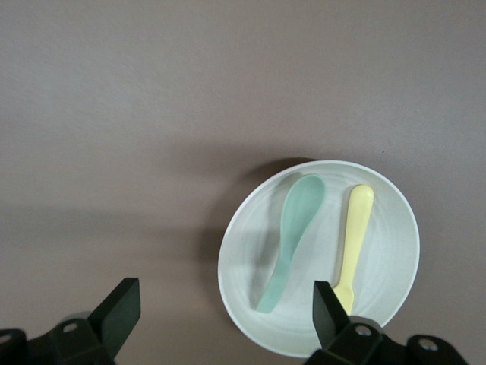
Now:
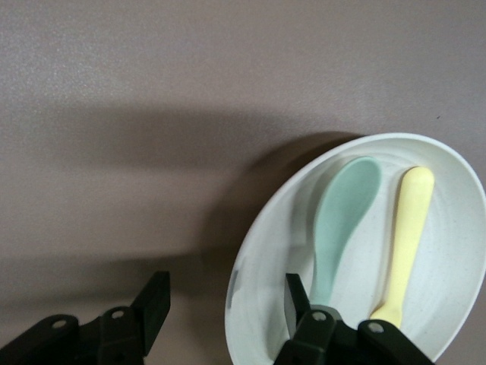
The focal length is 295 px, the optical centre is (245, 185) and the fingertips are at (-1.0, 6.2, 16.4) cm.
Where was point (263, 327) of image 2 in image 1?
[247, 289]
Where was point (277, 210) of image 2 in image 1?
[257, 204]
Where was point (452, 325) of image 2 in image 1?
[393, 307]
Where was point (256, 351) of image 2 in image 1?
[244, 304]
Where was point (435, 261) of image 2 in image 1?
[384, 258]
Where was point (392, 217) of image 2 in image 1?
[345, 218]
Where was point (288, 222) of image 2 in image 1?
[266, 215]
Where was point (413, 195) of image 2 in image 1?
[357, 204]
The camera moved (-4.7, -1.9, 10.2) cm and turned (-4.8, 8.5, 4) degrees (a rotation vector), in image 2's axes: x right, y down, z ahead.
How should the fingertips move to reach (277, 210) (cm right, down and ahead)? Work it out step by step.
In image 1: (257, 204)
Lens distortion: small
Corrected for the turn = (257, 204) rotated by (4.8, -8.5, -4) degrees = (214, 180)
Parallax in x = 214 - 277 = -63 px
Pixels from centre = 214 - 245 = -31 px
Depth = (focal length * move right - pixels from centre * move ahead) / parallax = (295 * (-4.7) - (-31) * 10.2) / (-63) = (-1386.5 - (-316.2)) / (-63) = -1070.3 / (-63) = 17.0 cm
Right of the camera = (x - centre x) * depth / focal length = (277 - 245) * 17.0 / 295 = 1.8 cm
Down from the camera = (y - centre y) * depth / focal length = (210 - 185) * 17.0 / 295 = 1.4 cm
Offset = (right, down, depth) - fingertips = (1.8, 1.4, 17.0) - (-1.0, 6.2, 16.4) = (2.8, -4.8, 0.6) cm
Between the fingers? no
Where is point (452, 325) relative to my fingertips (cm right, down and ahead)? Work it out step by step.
In image 1: (393, 307)
Lens distortion: small
Corrected for the turn = (393, 307) rotated by (4.8, -8.5, -4) degrees = (345, 265)
Parallax in x = 345 - 452 = -107 px
Pixels from centre = 345 - 245 = 100 px
Depth = (focal length * move right - pixels from centre * move ahead) / parallax = (295 * (-4.7) - 100 * 10.2) / (-107) = (-1386.5 - 1020) / (-107) = -2406.5 / (-107) = 22.5 cm
Right of the camera: about 15.9 cm
Down from the camera: about 10.8 cm
Offset = (right, down, depth) - fingertips = (15.9, 10.8, 22.5) - (-1.0, 6.2, 16.4) = (16.9, 4.6, 6.1) cm
Between the fingers? no
